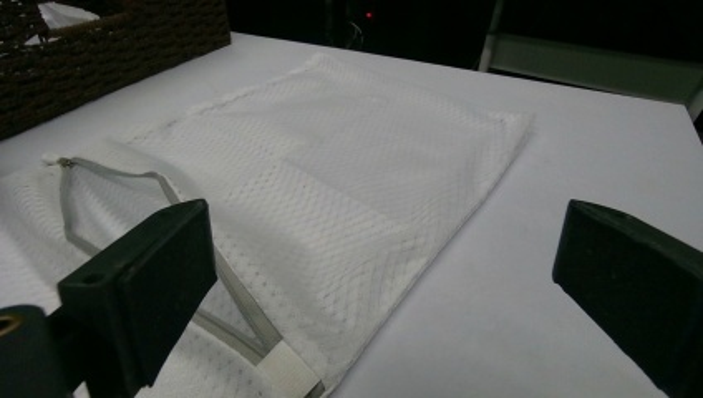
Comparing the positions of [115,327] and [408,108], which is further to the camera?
[408,108]

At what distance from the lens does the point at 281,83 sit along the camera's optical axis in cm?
40.9

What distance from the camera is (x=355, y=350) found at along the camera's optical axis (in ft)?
0.55

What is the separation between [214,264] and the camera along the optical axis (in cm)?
9.3

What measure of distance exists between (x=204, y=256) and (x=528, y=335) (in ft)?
0.52

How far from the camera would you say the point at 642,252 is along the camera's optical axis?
71 mm

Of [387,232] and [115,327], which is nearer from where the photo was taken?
[115,327]

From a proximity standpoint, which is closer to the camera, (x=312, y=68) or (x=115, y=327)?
(x=115, y=327)

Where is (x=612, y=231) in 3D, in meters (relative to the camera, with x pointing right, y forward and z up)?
(0.057, 0.078, -0.007)

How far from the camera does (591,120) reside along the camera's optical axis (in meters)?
0.34

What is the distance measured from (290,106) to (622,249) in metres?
0.33

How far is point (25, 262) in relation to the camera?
213 millimetres

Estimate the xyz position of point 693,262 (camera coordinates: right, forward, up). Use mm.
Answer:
(63, 65, -12)

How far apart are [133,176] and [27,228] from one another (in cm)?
7.0

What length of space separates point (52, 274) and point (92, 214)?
0.05 m

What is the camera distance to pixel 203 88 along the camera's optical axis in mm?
401

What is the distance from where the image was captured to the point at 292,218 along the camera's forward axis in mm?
238

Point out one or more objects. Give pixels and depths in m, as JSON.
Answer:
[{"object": "bag", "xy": [332, 166], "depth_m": 0.281}]
